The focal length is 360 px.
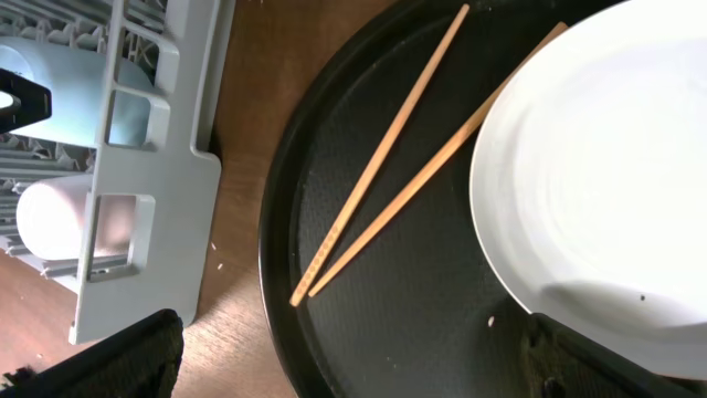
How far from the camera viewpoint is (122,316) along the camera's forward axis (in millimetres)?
269

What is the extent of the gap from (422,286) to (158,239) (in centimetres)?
20.5

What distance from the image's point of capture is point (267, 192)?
27.4 centimetres

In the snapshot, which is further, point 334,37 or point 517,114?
point 334,37

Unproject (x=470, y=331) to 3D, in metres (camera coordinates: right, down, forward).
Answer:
(0.077, 0.085, 0.230)

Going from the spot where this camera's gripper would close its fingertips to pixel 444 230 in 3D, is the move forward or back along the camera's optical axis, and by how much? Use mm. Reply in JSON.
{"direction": "forward", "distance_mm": 142}

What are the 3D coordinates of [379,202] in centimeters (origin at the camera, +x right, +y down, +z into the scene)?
(2.0, 0.3, 25.5)

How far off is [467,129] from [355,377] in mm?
193

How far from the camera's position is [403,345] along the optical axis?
0.817 ft

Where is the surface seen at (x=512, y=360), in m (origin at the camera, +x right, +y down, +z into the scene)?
(0.100, 0.100, 0.220)

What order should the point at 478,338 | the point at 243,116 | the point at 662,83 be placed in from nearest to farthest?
the point at 662,83
the point at 478,338
the point at 243,116

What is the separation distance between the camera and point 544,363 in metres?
0.084

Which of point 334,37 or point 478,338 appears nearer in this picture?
point 478,338

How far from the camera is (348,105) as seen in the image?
265mm

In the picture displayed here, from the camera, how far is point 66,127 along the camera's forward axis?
236 millimetres

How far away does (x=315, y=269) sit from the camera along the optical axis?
0.892 ft

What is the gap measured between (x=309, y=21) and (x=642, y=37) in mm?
215

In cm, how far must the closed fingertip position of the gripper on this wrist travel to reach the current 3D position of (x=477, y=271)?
15.7

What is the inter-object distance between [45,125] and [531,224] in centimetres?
31.3

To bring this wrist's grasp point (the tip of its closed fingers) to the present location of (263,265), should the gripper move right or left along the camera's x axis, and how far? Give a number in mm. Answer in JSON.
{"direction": "left", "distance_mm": 67}

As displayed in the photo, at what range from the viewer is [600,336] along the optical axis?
0.638 ft

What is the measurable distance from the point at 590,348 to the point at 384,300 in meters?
0.189

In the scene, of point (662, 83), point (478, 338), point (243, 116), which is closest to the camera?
point (662, 83)

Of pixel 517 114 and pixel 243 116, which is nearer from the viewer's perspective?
pixel 517 114

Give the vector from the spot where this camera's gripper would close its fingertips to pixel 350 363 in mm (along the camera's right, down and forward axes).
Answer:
(0, 87, 171)

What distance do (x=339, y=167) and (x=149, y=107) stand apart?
14.6 centimetres

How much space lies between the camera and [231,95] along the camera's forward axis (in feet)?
1.034
